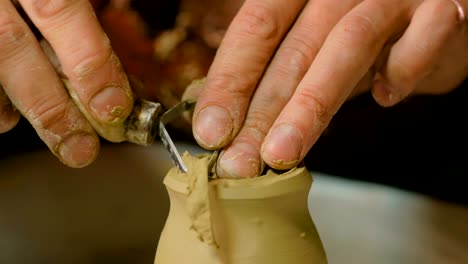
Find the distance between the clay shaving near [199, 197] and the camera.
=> 34.5 centimetres
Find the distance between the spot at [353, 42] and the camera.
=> 37.5 centimetres
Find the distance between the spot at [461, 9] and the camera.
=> 40.0 centimetres
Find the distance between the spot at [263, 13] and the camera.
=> 39.3 centimetres
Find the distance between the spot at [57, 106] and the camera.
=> 37.3 centimetres
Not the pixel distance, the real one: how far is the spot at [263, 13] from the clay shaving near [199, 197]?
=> 8.9 centimetres
